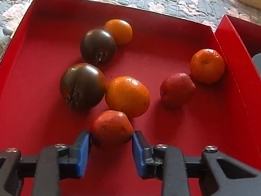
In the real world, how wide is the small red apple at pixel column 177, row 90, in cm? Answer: 3.6cm.
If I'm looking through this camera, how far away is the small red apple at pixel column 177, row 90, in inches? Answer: 8.1in.
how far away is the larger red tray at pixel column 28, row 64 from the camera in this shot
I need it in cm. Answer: 21.1cm.
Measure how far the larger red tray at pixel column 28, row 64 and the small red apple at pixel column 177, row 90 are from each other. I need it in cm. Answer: 14.7cm.
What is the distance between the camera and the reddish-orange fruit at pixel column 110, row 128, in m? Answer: 0.142m.
